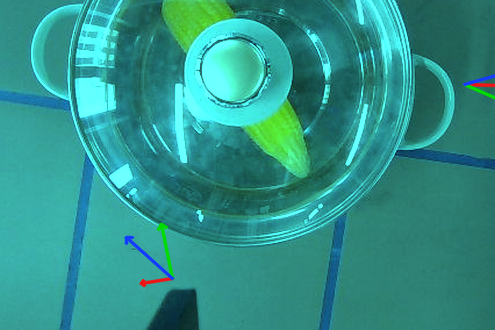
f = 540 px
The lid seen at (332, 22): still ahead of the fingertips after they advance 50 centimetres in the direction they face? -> No.
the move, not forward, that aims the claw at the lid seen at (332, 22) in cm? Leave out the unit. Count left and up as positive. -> 0.1, 9.3
